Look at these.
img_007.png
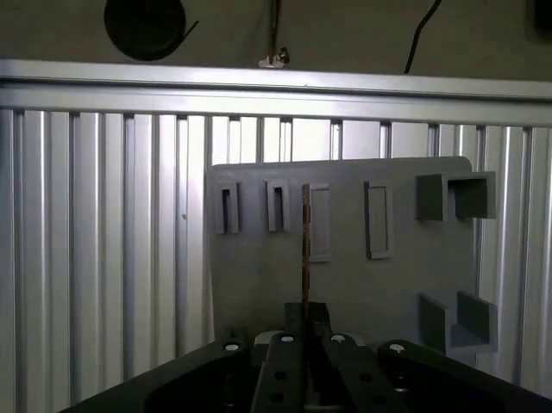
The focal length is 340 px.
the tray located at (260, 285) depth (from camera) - 25.7 cm.
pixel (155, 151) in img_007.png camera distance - 25.8 cm.
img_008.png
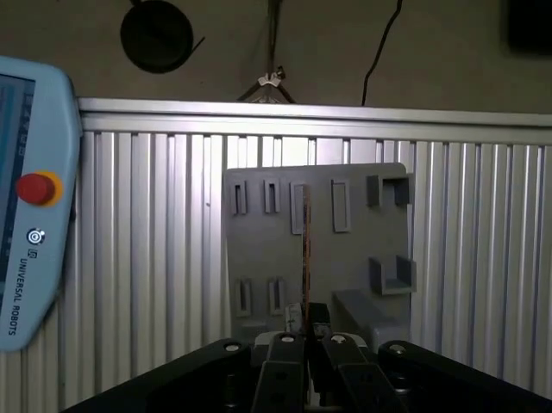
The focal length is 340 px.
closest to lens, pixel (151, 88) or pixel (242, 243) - Pixel (242, 243).
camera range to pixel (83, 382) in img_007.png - 25.9 cm.
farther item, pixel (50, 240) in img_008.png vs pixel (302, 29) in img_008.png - Pixel (302, 29) in img_008.png.
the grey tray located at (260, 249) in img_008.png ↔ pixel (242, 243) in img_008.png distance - 2.1 cm.
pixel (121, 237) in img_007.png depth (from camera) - 25.7 cm.
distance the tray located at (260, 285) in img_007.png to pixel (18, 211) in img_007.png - 19.0 cm.
